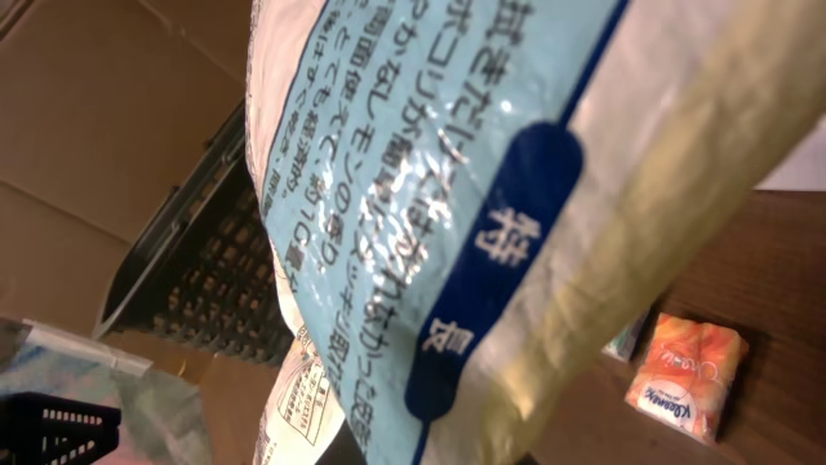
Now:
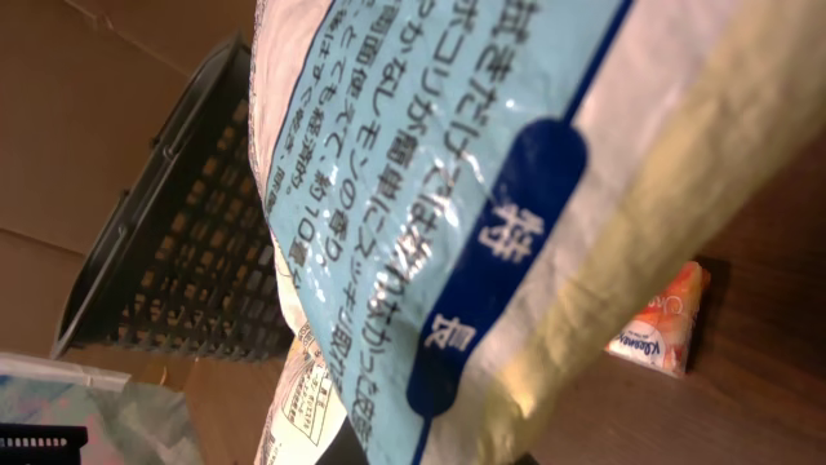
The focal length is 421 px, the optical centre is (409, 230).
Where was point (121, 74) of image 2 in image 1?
[187, 77]
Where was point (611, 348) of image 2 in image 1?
[638, 404]
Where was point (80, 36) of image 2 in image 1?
[156, 40]
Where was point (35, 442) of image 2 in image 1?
[74, 417]
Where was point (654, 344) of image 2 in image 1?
[685, 407]
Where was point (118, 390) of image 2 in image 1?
[138, 375]
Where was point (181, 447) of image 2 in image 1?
[189, 439]
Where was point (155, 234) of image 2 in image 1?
[204, 233]
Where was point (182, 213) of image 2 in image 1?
[231, 217]
